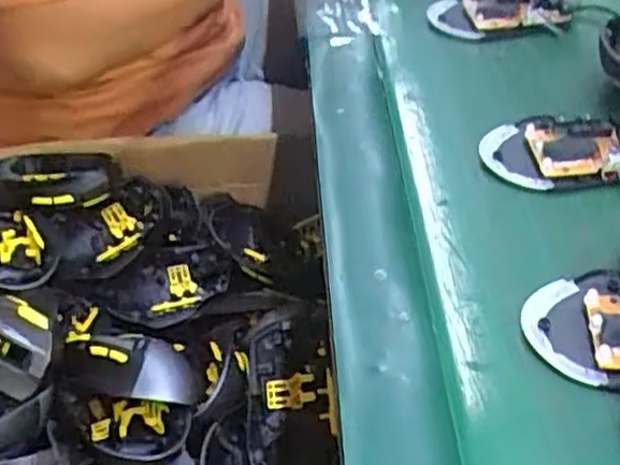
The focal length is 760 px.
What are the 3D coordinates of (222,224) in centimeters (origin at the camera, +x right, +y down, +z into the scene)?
(-8.3, -0.7, 73.6)

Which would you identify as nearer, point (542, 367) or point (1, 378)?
point (542, 367)

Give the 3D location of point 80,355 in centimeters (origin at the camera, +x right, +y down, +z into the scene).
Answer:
(-16.6, 8.9, 56.0)

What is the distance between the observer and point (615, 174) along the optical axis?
1.458 feet

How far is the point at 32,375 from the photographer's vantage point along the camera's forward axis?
1.712 ft

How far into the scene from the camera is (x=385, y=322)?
1.233ft

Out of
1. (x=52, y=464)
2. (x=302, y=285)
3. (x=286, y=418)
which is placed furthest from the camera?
(x=302, y=285)

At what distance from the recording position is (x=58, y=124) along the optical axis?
27.52 inches

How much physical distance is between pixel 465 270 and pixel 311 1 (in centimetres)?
30.2

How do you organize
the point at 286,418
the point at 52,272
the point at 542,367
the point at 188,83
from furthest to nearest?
the point at 188,83
the point at 52,272
the point at 286,418
the point at 542,367

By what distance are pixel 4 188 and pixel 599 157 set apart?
0.48 meters

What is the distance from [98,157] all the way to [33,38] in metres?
0.15

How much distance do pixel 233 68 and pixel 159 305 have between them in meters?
0.30

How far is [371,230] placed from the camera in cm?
42.2

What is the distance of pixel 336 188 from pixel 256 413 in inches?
6.86

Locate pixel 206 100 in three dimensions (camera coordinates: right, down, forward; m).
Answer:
(-0.109, -0.140, 0.815)

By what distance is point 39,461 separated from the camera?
0.48 meters

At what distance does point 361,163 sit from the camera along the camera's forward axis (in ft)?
1.53

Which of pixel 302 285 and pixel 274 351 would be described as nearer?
pixel 274 351

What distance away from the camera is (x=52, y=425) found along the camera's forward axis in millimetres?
522

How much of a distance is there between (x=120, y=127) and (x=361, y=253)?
0.47m

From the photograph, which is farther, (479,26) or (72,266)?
(72,266)

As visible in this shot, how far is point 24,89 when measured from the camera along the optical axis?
0.69 m
